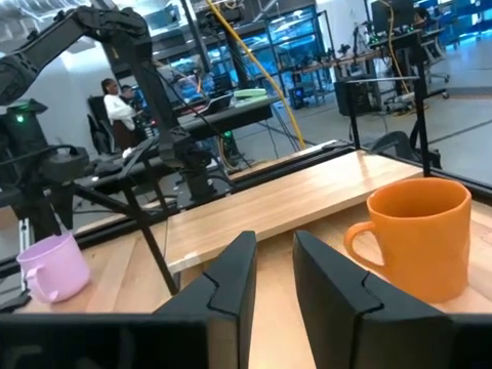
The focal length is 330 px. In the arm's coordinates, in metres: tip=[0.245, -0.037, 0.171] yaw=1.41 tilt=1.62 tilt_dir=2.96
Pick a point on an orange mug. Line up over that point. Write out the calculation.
Orange mug: at (419, 246)
Going straight down, the gripper lands: below the picture
Gap right in the picture ~ 0.111 m
Gap up in the picture ~ 0.162 m
Picture right, in the arm's axes = (cos(yaw), sin(yaw)) = (cos(1.41), sin(1.41)) = (0.160, 0.987)
Picture up, in the arm's axes = (-sin(yaw), cos(yaw)) = (-0.987, 0.160)
Move = gap right * picture right + gap up * picture up = 0.111 * (0.160, 0.987) + 0.162 * (-0.987, 0.160) = (-0.142, 0.135) m
Target = tip + move = (0.245, -0.037) + (-0.142, 0.135) = (0.103, 0.098) m
Distance to move = sqrt((-0.142)**2 + 0.135**2) = 0.196 m
Already lined up (within 0.02 m)? 0.196 >= 0.02, so no
